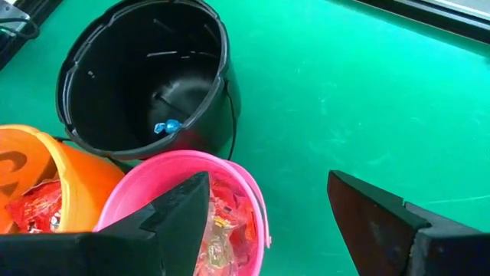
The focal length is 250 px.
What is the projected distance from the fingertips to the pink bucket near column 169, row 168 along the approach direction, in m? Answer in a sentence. In the pointing direction, the distance still to close between the jaws and the pink bucket near column 169, row 168 is 0.117 meters.
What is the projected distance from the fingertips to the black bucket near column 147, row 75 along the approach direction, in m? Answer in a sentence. In the pointing direction, the distance still to close between the jaws and the black bucket near column 147, row 75 is 0.251 meters.
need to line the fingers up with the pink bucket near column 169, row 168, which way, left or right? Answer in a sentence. To center on the pink bucket near column 169, row 168, the arm must translate left.
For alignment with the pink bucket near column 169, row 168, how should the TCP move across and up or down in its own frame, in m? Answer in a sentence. To center the pink bucket near column 169, row 168 on the tool axis, the gripper moves 0.087 meters left and 0.054 meters down.
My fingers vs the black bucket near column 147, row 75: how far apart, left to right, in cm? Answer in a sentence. The horizontal offset in the image from the tool tip to the black bucket near column 147, row 75 is 15.0 centimeters left.
